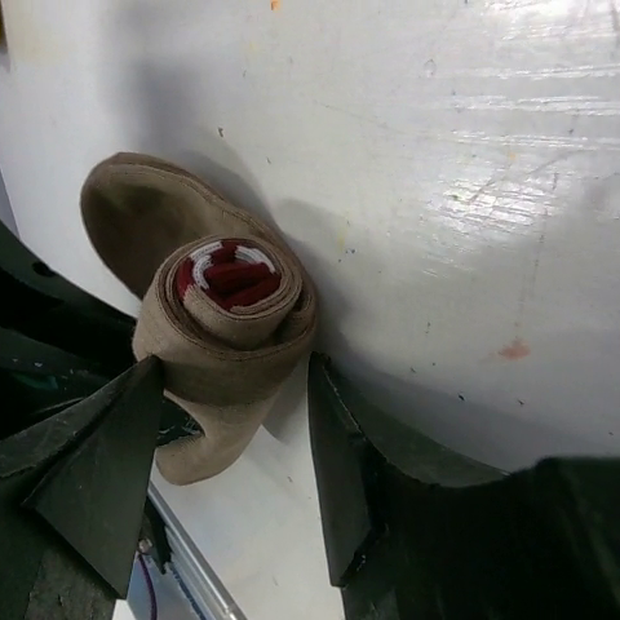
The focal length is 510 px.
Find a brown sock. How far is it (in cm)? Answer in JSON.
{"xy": [154, 218], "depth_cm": 17.6}
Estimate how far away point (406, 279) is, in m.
0.11
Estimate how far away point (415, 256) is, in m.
0.11
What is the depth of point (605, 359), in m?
0.08
